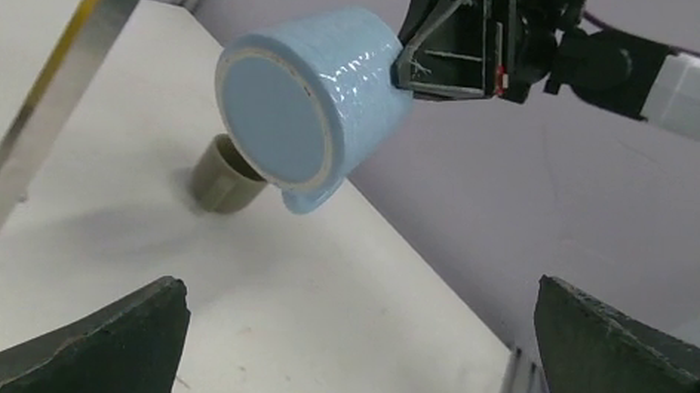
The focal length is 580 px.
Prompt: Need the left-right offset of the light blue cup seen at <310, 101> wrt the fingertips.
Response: Left: 3.0 centimeters

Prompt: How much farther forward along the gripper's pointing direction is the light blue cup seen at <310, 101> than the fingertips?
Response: 16.7 centimeters

